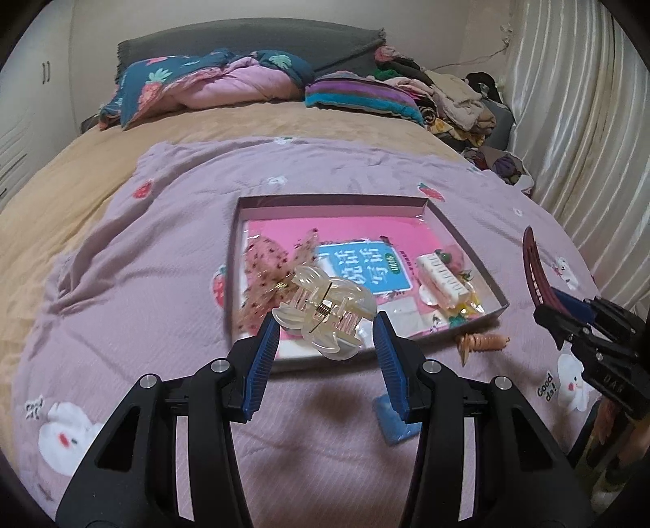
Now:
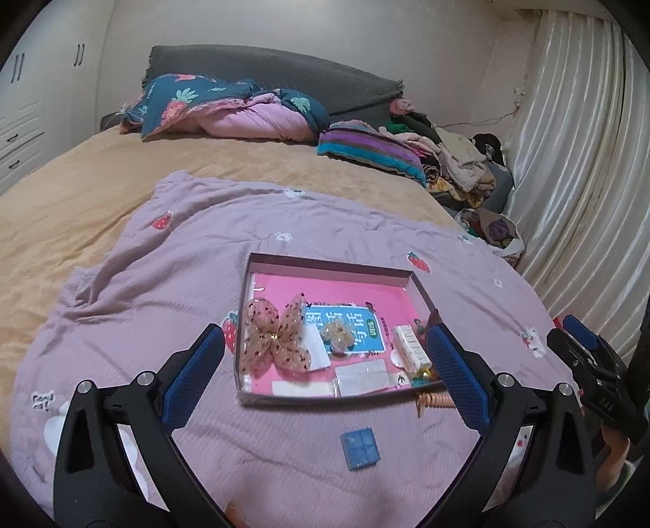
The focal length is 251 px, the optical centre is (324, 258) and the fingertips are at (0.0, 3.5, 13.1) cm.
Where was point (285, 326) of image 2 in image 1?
[293, 271]
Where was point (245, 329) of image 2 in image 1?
[241, 281]
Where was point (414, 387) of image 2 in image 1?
[454, 327]
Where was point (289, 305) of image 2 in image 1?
[299, 244]
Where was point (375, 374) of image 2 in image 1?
[405, 316]
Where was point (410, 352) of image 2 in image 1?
[443, 283]
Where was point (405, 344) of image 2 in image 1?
[435, 274]
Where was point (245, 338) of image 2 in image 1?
[243, 290]
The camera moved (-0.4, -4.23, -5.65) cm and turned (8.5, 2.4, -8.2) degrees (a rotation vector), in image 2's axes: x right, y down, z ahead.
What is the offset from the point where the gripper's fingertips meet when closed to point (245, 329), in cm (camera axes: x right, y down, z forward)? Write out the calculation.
Match in image 1: (241, 281)
Lens distortion: small
Without the rotation = (241, 281) rotated by (-8.5, -2.4, 8.2) degrees = (222, 306)
Disparity in x = 222 - 245 = -23 px
Pixels from centre = 222 - 324 = -102 px
Depth = (focal length * move right - pixels from centre * move ahead) / disparity = (251 * (-0.4) - (-102) * (-5.65)) / (-23) = (-100.4 - 576.3) / (-23) = -676.7 / (-23) = 29.4 cm
Right of the camera: about -10.0 cm
Down from the camera: about 8.9 cm
From the fingertips = (right, down, depth) - fingertips = (-10.0, 8.9, 29.4) - (0.0, 3.5, 13.1) = (-10.0, 5.4, 16.3) cm
Between the fingers? no
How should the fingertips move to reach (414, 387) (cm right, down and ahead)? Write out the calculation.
Match in image 1: (454, 327)
Lens distortion: large, but it has little effect on this depth
Without the rotation = (454, 327) rotated by (-8.5, -2.4, 8.2) degrees = (434, 385)
Disparity in x = 434 - 414 = 20 px
Pixels from centre = 434 - 324 = 110 px
Depth = (focal length * move right - pixels from centre * move ahead) / disparity = (251 * (-0.4) - 110 * (-5.65)) / 20 = (-100.4 - (-621.5)) / 20 = 521.1 / 20 = 26.1 cm
Right of the camera: about 10.9 cm
Down from the camera: about 15.6 cm
From the fingertips = (right, down, depth) - fingertips = (10.9, 15.6, 26.1) - (0.0, 3.5, 13.1) = (10.9, 12.1, 13.0) cm
Between the fingers? no
